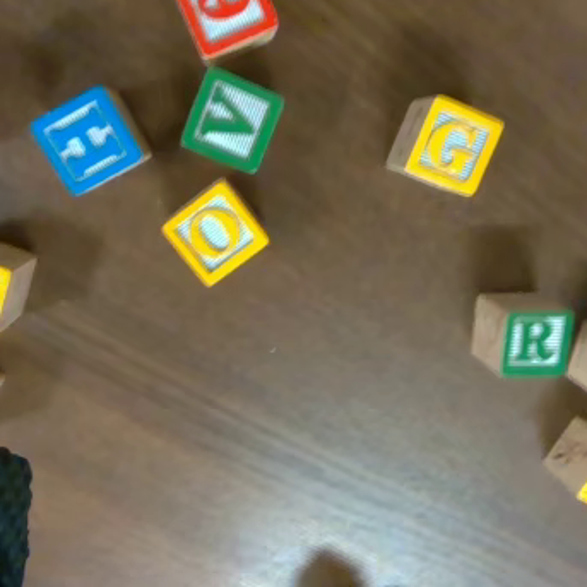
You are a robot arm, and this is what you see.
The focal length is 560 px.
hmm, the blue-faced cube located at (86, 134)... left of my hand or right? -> For alignment with the blue-faced cube located at (86, 134), the direction of travel is left.
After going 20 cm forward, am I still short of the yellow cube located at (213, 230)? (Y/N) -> N
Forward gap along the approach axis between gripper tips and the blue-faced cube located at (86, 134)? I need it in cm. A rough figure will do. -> In the pointing direction, the distance still to close between the jaws and the blue-faced cube located at (86, 134) is 13 cm.
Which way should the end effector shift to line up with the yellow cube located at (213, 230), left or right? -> Compared with the jaws, the yellow cube located at (213, 230) is off to the left.
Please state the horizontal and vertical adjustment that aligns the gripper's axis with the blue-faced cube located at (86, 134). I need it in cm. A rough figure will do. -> To center the blue-faced cube located at (86, 134) on the tool axis, the gripper moves 8 cm to the left and 3 cm up.
